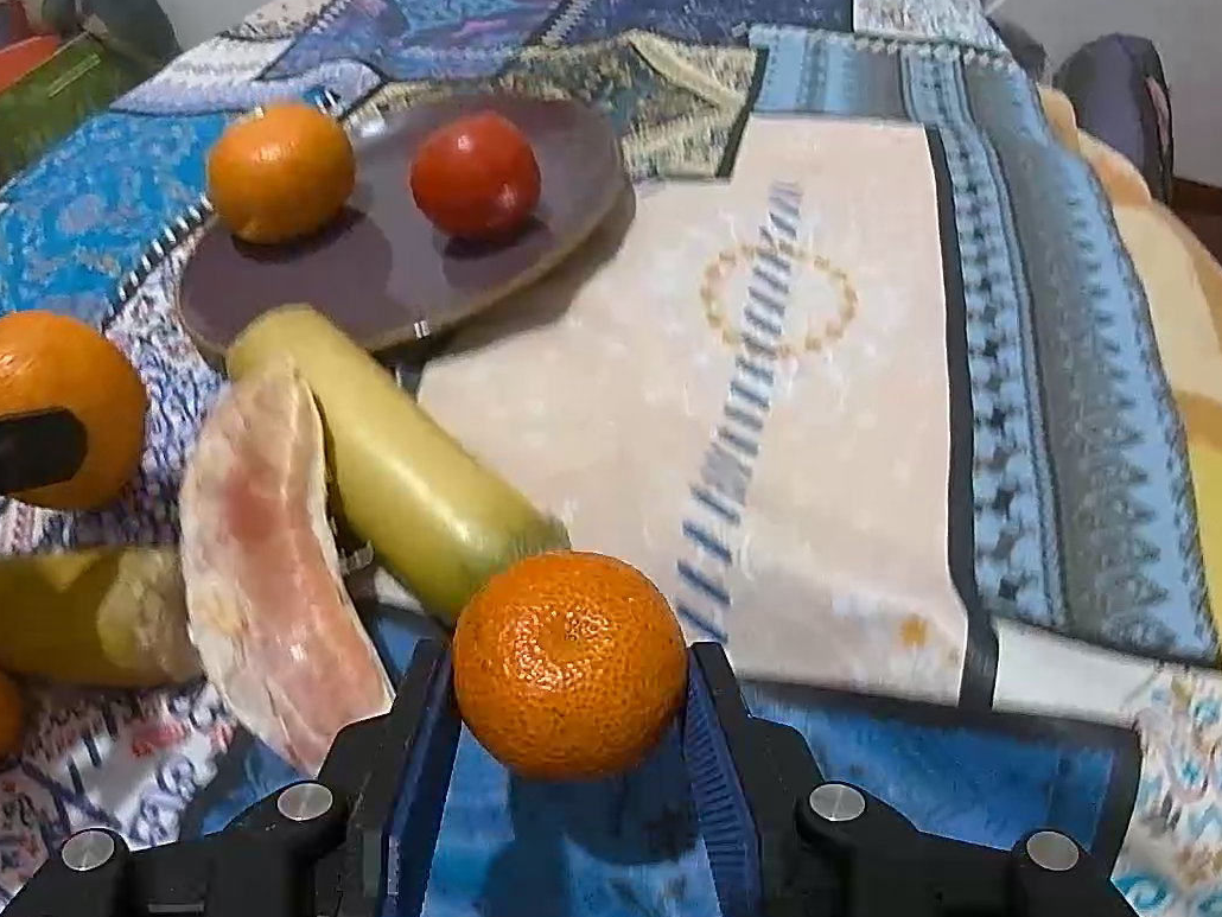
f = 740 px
**Question:** Set the gripper width for the mandarin: how wide is it? Answer in cm. Reply in plain English.
**Answer:** The breadth of the mandarin is about 3.5 centimeters.

